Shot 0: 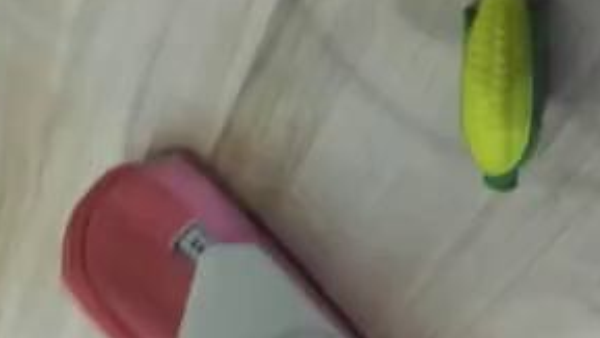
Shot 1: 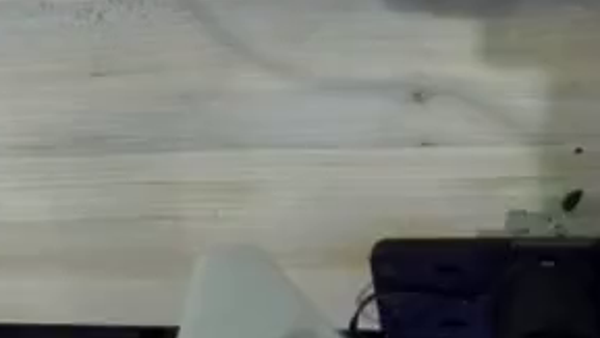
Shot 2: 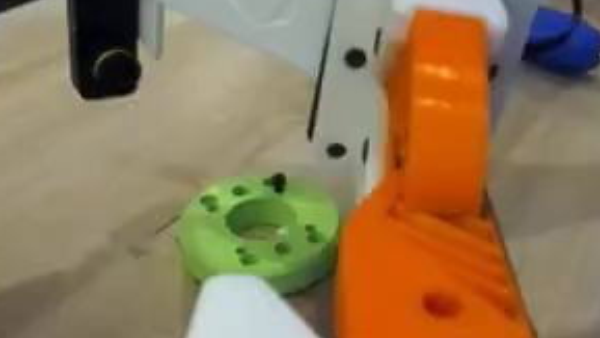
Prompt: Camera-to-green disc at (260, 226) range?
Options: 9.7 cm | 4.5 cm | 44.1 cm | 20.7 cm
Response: 44.1 cm

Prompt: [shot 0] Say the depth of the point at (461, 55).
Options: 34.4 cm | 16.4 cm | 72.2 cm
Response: 34.4 cm

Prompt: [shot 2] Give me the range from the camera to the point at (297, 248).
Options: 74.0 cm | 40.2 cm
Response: 40.2 cm

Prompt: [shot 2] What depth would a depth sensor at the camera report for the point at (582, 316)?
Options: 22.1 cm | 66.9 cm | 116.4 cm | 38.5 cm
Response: 38.5 cm

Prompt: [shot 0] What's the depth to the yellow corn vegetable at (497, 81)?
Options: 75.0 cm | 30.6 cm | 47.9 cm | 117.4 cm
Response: 30.6 cm

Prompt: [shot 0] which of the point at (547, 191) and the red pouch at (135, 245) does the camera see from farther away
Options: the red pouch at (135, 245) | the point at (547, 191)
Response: the red pouch at (135, 245)

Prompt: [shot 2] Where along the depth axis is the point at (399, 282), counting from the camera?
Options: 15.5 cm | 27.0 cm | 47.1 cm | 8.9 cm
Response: 15.5 cm

